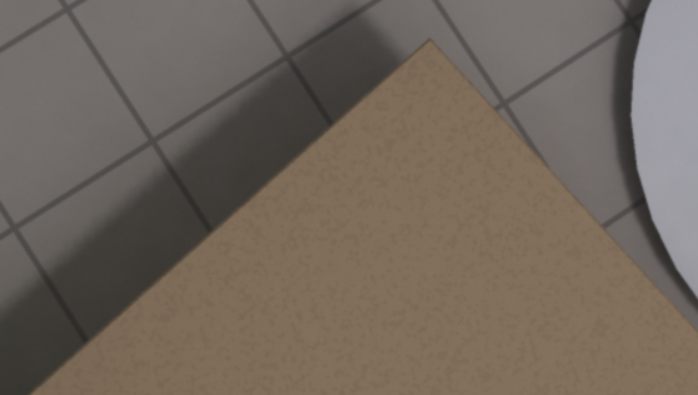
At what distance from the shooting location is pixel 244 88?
427mm

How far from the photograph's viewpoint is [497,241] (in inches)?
14.32

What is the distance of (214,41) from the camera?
428 mm

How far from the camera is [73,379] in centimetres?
35.5

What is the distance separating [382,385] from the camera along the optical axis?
359 millimetres

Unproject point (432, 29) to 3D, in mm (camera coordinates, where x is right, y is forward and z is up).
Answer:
(29, 432, 58)

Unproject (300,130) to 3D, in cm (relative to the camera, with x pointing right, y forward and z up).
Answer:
(-1.6, 42.7, 2.3)

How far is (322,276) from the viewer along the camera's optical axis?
14.20 inches

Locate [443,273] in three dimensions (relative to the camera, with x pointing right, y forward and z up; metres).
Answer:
(0.027, 0.362, -0.022)

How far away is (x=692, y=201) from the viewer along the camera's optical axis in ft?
1.371

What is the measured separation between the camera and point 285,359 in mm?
358

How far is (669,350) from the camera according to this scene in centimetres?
36.3
